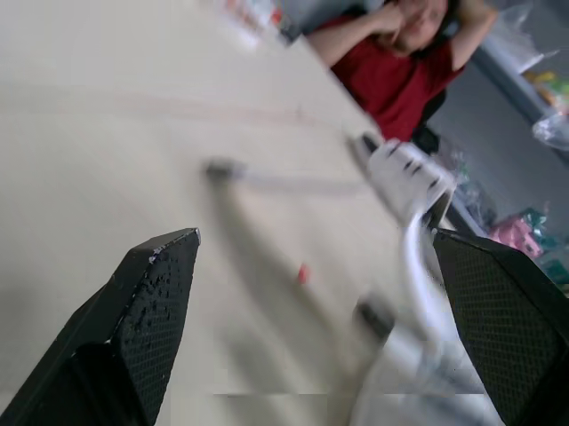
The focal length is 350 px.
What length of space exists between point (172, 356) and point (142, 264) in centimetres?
2.7

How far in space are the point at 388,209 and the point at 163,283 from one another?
41.4 centimetres

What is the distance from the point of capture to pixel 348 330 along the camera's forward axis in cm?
23.0

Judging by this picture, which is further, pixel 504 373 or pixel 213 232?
pixel 213 232

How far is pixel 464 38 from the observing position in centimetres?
105.4

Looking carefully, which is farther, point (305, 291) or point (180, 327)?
point (305, 291)

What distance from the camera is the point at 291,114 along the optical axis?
16.09 inches

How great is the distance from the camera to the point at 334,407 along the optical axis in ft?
0.579

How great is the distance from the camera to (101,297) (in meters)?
0.064

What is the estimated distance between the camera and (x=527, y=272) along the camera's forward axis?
0.231 ft

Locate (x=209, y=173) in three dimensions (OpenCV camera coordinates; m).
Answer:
(-0.048, -0.025, 0.221)

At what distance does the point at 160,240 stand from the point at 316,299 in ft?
0.512

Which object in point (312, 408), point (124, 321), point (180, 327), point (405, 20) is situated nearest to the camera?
point (124, 321)

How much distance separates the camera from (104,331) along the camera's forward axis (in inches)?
2.27

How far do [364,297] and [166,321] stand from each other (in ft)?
0.706

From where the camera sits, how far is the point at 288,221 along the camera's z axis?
0.838ft

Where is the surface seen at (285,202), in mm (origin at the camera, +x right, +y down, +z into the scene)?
(0, -8, 269)

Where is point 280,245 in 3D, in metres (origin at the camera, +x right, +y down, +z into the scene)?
(-0.003, 0.021, 0.231)

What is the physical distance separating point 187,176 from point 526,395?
0.596 ft

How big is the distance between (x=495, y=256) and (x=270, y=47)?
525 mm

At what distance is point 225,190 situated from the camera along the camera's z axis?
0.223m

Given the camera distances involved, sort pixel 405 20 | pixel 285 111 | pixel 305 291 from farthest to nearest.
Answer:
pixel 405 20 → pixel 285 111 → pixel 305 291

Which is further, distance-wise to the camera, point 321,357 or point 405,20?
point 405,20
